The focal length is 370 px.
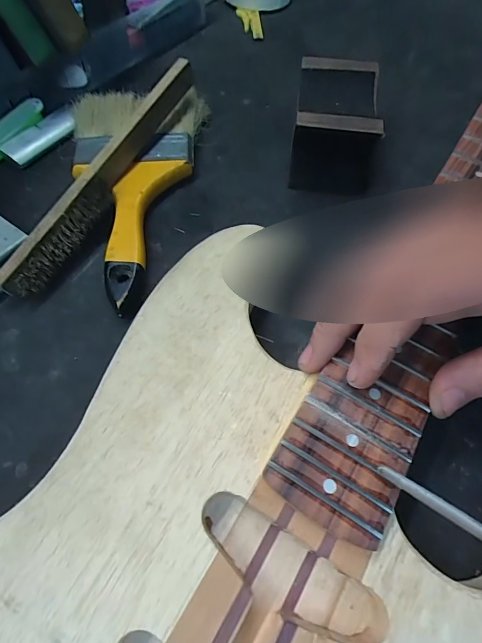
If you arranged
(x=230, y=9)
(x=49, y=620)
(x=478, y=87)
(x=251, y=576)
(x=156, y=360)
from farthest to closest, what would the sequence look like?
1. (x=230, y=9)
2. (x=478, y=87)
3. (x=156, y=360)
4. (x=251, y=576)
5. (x=49, y=620)

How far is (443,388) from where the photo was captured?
0.182 meters

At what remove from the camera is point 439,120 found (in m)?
0.369

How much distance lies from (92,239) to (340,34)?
1.296 feet

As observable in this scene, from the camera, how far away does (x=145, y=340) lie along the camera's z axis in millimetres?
210

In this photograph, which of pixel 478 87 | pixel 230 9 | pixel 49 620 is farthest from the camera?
pixel 230 9

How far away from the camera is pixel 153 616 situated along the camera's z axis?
0.151 metres

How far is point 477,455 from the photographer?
218 mm

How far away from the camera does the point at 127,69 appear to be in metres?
0.391

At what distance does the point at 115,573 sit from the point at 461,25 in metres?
0.665

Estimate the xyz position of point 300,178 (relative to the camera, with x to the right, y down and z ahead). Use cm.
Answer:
(4.9, -12.0, 31.1)

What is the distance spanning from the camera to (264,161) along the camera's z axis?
13.15 inches

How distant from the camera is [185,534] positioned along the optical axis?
165 mm

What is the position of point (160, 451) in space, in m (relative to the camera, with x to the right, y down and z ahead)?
(-0.039, 0.063, 0.181)

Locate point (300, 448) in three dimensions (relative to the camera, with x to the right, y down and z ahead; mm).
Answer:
(28, 60, 176)

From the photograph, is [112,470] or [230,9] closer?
[112,470]

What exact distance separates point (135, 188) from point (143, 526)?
0.235 meters

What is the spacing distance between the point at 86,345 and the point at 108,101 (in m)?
0.232

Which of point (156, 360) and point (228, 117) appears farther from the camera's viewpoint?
point (228, 117)

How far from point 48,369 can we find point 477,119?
0.376 meters

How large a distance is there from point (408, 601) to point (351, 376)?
9.5 centimetres

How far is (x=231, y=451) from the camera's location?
18.2cm

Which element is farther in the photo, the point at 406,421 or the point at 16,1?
the point at 16,1
